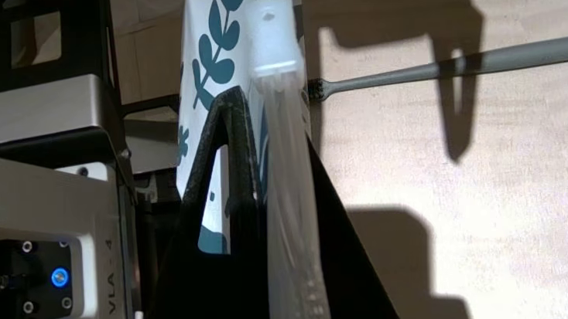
The nearer to the camera, of pixel (x=504, y=46) and pixel (x=73, y=128), is pixel (x=504, y=46).
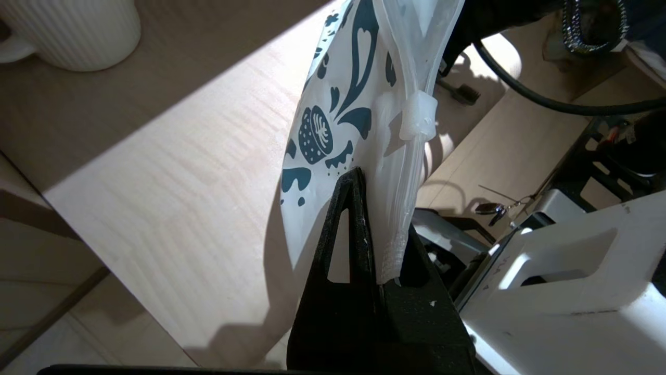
The nearer to the camera, of pixel (x=524, y=34) and pixel (x=278, y=242), is pixel (x=278, y=242).
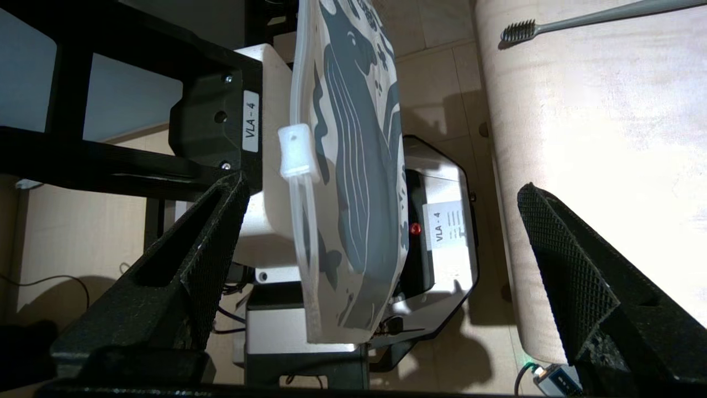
The nearer to the camera, of pixel (x=114, y=130) and pixel (x=153, y=29), is pixel (x=153, y=29).
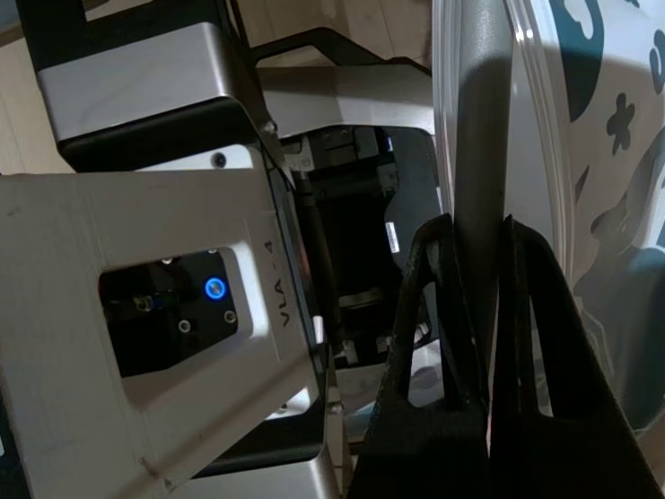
The nearer to the camera, of pixel (x=148, y=180) and pixel (x=2, y=398), is pixel (x=2, y=398).
